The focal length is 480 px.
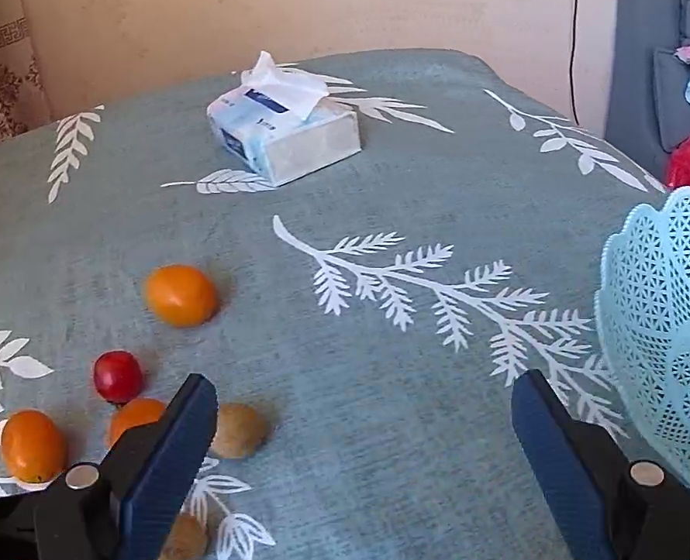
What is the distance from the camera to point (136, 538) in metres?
0.068

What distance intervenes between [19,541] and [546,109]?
0.545m

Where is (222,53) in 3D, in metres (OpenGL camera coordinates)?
(-0.306, 0.551, -1.047)

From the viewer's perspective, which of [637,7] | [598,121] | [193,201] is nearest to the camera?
[193,201]

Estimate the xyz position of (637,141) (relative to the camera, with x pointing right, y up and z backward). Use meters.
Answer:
(0.980, 0.455, -1.333)

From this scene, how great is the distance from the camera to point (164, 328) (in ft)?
0.930

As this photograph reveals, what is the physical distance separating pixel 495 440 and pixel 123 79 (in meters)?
1.159

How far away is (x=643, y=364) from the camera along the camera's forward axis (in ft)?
0.709

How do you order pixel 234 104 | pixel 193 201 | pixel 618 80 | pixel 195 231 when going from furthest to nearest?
pixel 618 80 → pixel 234 104 → pixel 193 201 → pixel 195 231

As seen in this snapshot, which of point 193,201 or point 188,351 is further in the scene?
point 193,201

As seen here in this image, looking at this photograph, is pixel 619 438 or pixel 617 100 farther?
pixel 617 100

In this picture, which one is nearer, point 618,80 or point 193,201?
point 193,201

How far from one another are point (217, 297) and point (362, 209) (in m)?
0.130

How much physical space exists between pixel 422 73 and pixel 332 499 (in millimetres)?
489

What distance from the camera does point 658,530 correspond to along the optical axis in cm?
5.6

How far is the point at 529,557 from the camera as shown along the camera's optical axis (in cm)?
16.5

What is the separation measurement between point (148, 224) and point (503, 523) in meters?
0.328

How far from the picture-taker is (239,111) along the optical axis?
1.328 feet

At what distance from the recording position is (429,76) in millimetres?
524

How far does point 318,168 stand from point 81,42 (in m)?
0.936

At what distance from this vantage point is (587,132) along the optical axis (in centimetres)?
41.7

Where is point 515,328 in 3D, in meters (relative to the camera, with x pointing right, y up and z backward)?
(0.097, -0.028, -0.261)

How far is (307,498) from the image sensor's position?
7.83 inches
